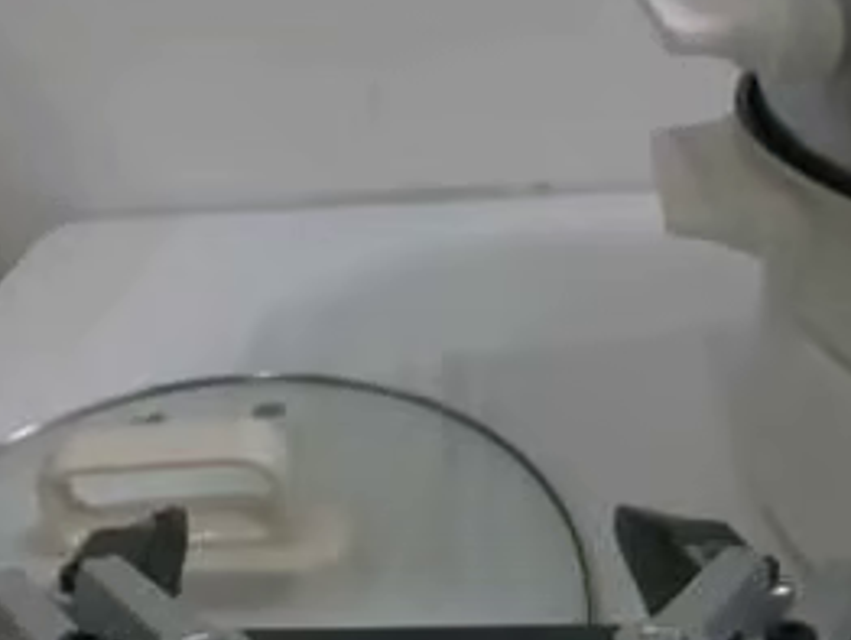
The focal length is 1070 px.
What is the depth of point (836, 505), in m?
0.33
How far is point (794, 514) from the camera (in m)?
0.35
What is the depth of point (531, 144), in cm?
67.5
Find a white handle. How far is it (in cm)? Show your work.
Position in the image: (738, 11)
Opposite edges: (644, 11), (839, 11)
Size in the image = 839 - 644 = 195 px
True size ~ 5.2 cm
Distance = focal length * true size / size in the image = 1070 * 5.2 / 195 = 28.5 cm
